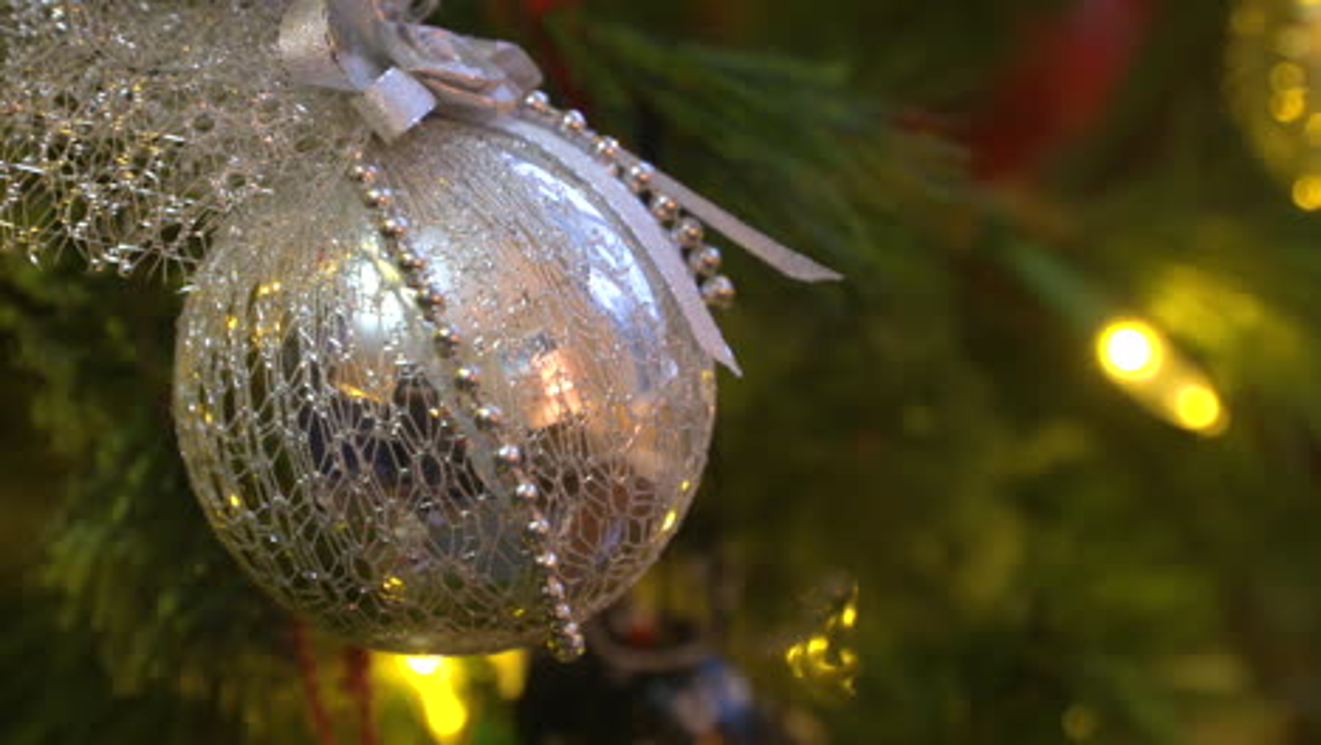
Input: how wide would u say the silver christmas ornament ball is
No need to be exact.
Output: 3 inches.
Input: how far away is the silver christmas ornament ball from the camera in this shot
Options: 6 inches | 11 inches
Output: 11 inches
